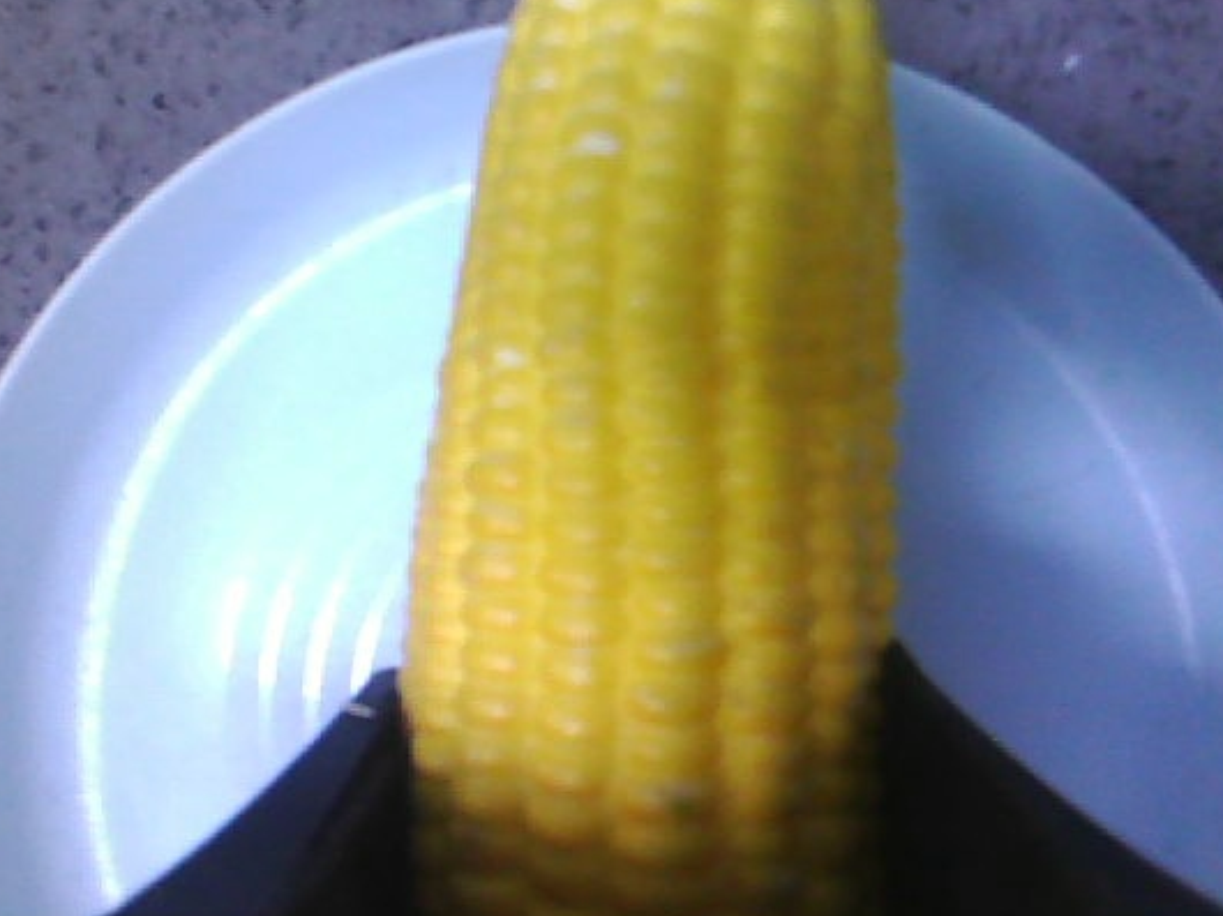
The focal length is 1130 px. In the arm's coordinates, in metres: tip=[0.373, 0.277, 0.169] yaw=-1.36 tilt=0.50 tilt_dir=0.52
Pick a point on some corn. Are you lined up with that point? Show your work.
Corn: at (656, 557)
Going straight down, the gripper lands at: (649, 748)
Gap right in the picture ≈ 0.005 m
Gap up in the picture ≈ 0.019 m
Picture right, in the arm's axes = (cos(yaw), sin(yaw)) = (cos(-1.36), sin(-1.36)) = (0.209, -0.978)
Picture up, in the arm's axes = (-sin(yaw), cos(yaw)) = (0.978, 0.209)
Move = gap right * picture right + gap up * picture up = 0.005 * (0.209, -0.978) + 0.019 * (0.978, 0.209) = (0.020, -0.001) m
Target = tip + move = (0.373, 0.277) + (0.020, -0.001) = (0.393, 0.276) m
Distance to move = sqrt(0.020^2 + (-0.001)^2) = 0.02002 m
Lined up (within 0.02 m)? 0.02002 >= 0.02, so no
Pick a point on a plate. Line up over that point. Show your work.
Plate: at (162, 577)
Going straight down, the gripper lands at: (649, 748)
Gap right in the picture ≈ -0.076 m
Gap up in the picture ≈ 0.018 m
Picture right, in the arm's axes = (cos(yaw), sin(yaw)) = (cos(-1.36), sin(-1.36)) = (0.209, -0.978)
Picture up, in the arm's axes = (-sin(yaw), cos(yaw)) = (0.978, 0.209)
Move = gap right * picture right + gap up * picture up = -0.076 * (0.209, -0.978) + 0.018 * (0.978, 0.209) = (0.002, 0.078) m
Target = tip + move = (0.373, 0.277) + (0.002, 0.078) = (0.375, 0.355) m
Distance to move = sqrt(0.002^2 + 0.078^2) = 0.078 m
Lined up before moving (within 0.02 m)? 0.078 >= 0.02, so no
